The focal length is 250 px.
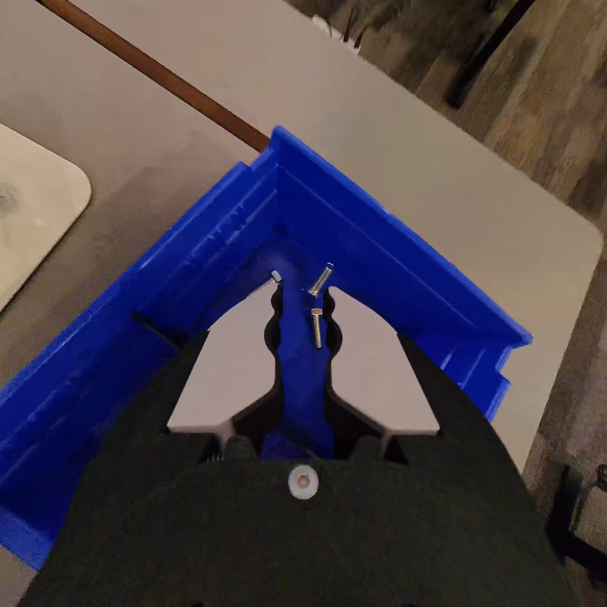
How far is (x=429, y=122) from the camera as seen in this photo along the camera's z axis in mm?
303

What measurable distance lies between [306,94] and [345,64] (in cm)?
6.5

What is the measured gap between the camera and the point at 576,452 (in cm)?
115.0

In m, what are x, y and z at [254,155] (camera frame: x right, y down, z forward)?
(-0.051, -0.152, 0.263)

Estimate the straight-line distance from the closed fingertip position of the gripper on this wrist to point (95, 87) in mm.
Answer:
302

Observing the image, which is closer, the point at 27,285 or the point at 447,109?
the point at 27,285

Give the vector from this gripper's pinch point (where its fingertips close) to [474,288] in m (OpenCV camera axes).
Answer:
(0.109, -0.002, 0.018)

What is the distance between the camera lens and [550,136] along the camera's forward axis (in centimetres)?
140.3

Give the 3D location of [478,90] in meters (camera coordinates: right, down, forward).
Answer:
(0.941, -1.146, 1.369)

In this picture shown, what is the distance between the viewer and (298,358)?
238mm

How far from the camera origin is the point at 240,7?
28.4 cm

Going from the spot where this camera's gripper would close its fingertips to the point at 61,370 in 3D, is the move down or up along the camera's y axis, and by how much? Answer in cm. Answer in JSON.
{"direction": "down", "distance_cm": 4.3}

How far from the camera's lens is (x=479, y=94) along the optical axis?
1.37 metres

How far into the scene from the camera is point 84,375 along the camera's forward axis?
0.15 meters

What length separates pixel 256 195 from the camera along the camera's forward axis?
18.4 centimetres

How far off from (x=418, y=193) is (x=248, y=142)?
7.59 inches

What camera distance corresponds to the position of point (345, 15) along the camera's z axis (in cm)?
129.8

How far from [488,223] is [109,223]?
1.305 feet

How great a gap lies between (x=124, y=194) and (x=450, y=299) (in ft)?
0.96

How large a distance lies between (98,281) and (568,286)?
49.9 centimetres

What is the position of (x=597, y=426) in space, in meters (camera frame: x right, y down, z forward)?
(1.372, 0.576, 1.191)

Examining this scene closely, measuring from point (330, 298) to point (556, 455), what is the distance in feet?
5.41

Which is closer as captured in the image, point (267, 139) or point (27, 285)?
point (27, 285)

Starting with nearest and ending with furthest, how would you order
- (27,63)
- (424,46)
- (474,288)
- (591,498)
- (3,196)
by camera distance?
1. (474,288)
2. (3,196)
3. (27,63)
4. (591,498)
5. (424,46)

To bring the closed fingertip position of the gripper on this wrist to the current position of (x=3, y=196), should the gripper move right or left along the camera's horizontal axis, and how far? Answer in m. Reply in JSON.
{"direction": "left", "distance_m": 0.251}

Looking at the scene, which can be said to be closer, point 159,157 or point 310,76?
point 159,157

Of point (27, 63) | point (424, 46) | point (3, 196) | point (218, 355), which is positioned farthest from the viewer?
point (424, 46)
